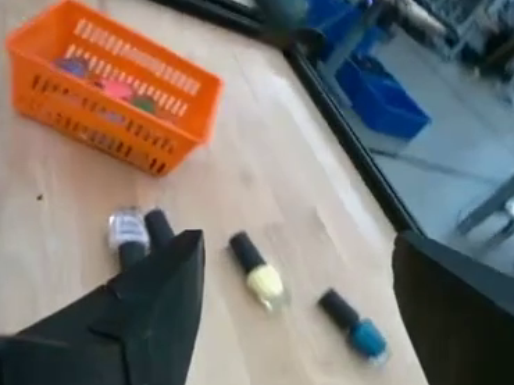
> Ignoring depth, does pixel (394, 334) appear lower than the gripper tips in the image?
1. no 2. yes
2
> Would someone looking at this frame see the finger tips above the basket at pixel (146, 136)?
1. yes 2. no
2
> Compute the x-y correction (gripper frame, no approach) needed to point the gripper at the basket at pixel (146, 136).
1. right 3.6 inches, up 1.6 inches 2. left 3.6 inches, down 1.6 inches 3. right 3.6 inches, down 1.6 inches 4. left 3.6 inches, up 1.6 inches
2
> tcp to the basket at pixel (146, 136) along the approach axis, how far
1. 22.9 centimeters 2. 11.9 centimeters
1
